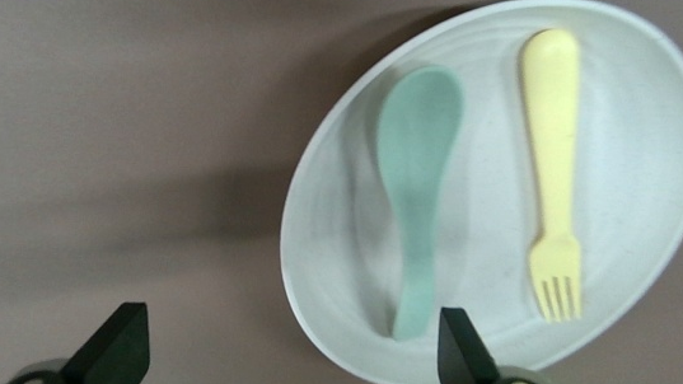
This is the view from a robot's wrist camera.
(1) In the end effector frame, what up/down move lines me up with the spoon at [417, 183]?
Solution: up 4.2 centimeters
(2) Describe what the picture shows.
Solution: A pale green spoon and a yellow fork lie in a white oval dish on a plain surface, with two dark gripper fingers at the bottom edge.
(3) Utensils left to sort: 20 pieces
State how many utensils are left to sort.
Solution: 20 pieces
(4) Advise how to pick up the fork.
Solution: Grip it by the handle.
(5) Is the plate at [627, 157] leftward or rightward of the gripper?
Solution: right
